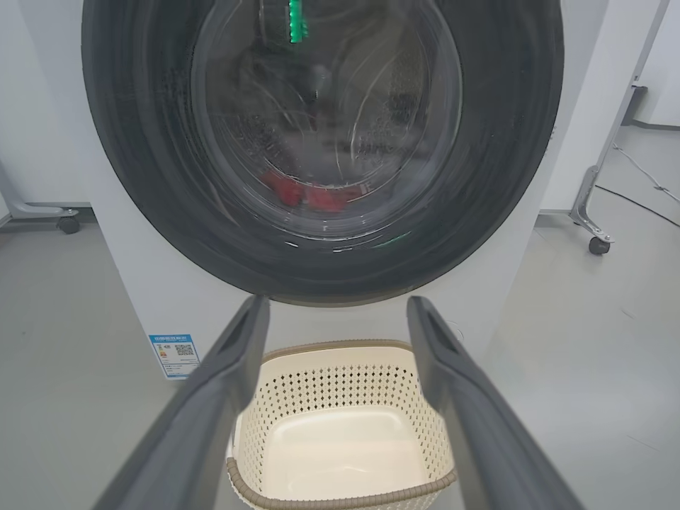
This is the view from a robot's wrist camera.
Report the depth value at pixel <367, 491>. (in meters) Pixel <367, 491> sits about 0.458 m away.
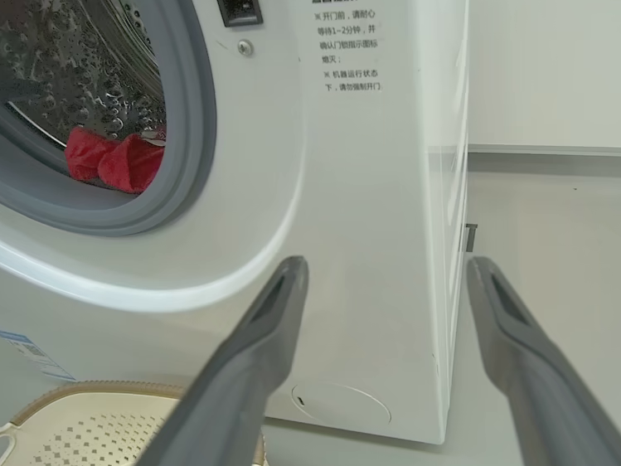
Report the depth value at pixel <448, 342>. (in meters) Pixel <448, 342> sits about 0.373 m away.
